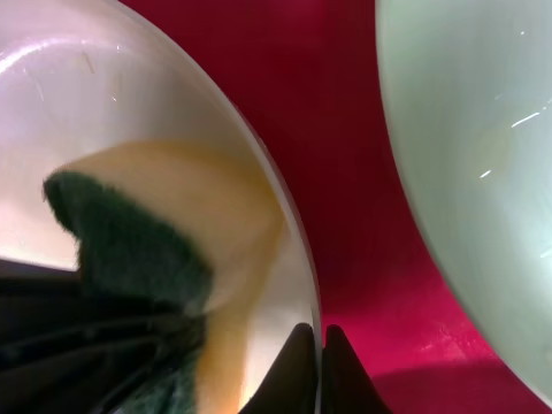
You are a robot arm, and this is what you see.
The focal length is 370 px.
| lateral correction for the sponge at <167, 211> | left |
| gripper-frame in-plane TCP move to the white plate at <75, 82> | 78 mm to the left / 58 mm up |
| distance camera to the sponge at <167, 211> | 98 mm |
| the white plate at <75, 82> approach-axis distance ahead of gripper | 52 mm |
